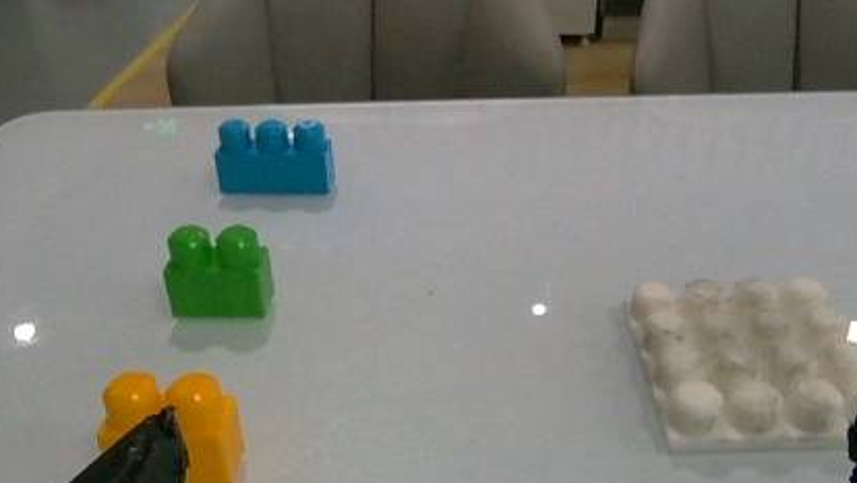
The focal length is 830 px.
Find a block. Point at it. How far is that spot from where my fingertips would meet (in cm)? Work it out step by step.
Where the fingertips would meet: pixel (492, 401), depth ≈ 10.2 cm
Block: pixel (276, 162), depth ≈ 70.6 cm
Ahead = object depth − fingertip depth = 70.6 − 10.2 = 60.4 cm
Right of the fingertips ≈ -13.1 cm
Down from the fingertips ≈ -7.6 cm
Straight-line distance = √(ahead² + right² + down²) = √(60.4² + (-13.1)² + (-7.6)²) = 62.3 cm
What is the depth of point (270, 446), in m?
0.458
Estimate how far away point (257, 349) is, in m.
0.532
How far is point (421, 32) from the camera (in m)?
1.036
